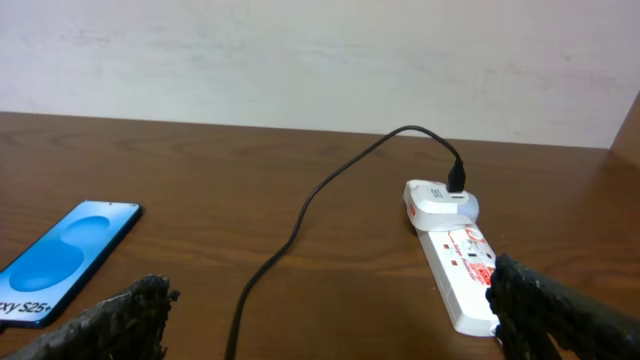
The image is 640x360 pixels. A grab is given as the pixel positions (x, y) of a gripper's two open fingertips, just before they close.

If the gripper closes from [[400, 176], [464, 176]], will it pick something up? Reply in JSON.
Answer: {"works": false, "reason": "off_balance"}

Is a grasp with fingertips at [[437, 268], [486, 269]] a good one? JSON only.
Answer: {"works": false, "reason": "too_narrow"}

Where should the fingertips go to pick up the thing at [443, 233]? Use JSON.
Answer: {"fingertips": [[425, 271], [496, 265]]}

